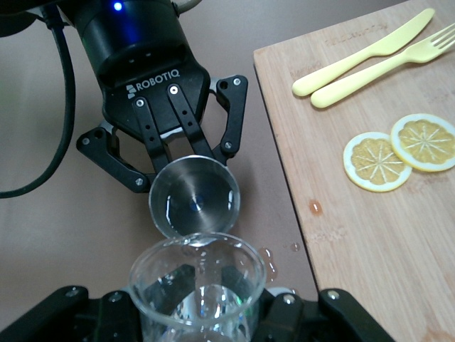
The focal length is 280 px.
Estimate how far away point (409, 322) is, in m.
0.202
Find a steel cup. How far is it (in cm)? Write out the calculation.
Pixel: (194, 198)
Edge pixels: (149, 199), (239, 191)
Size in the image = √((239 − 149)² + (199 − 191)²) = 90 px
True size ≈ 5.2 cm
Distance = focal length × true size ÷ size in the image = 280 × 5.2 ÷ 90 = 16.2 cm
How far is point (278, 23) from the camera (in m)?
0.376
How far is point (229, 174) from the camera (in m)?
0.159
